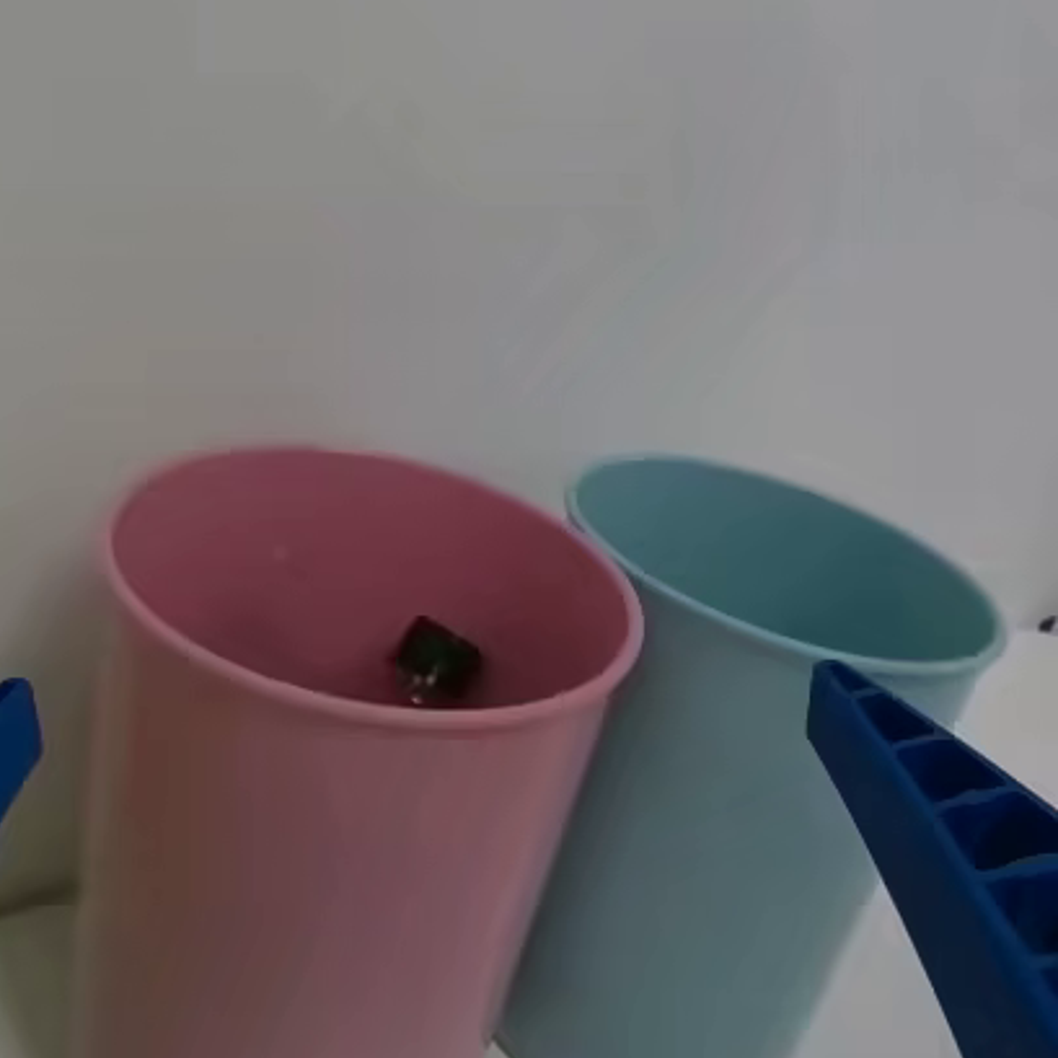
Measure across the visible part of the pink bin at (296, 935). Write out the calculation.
Real size ≈ 13.4 cm
Opposite edges: (90, 832), (546, 866)
Apparent size = √((546 - 90)² + (866 - 832)²) = 457 px
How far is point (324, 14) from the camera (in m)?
0.34
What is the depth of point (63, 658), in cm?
38.9
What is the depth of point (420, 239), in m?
0.40
